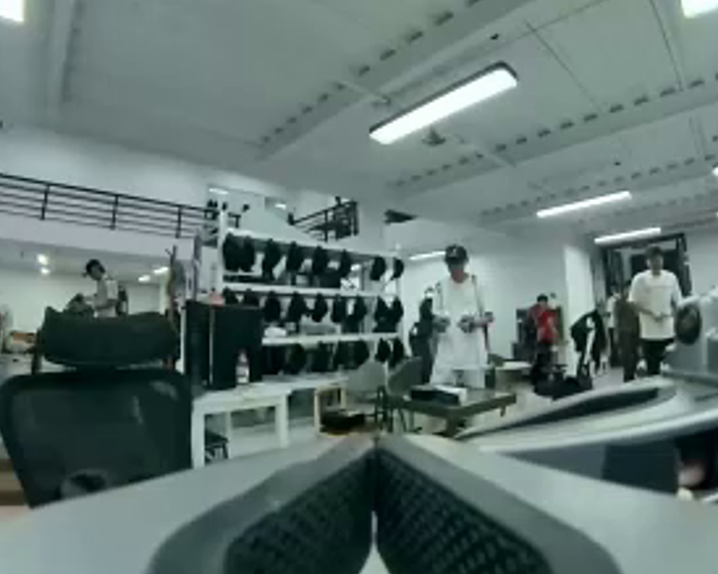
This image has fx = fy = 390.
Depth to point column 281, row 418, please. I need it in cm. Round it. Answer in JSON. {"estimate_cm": 215}
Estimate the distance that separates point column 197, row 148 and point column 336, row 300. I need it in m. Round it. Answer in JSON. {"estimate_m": 1.95}
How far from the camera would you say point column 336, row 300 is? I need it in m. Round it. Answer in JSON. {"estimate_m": 3.55}
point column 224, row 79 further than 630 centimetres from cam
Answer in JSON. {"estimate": false}
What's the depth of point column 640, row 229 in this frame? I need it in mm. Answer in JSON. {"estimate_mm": 4819}
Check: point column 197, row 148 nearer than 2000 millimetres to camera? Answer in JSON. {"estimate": false}
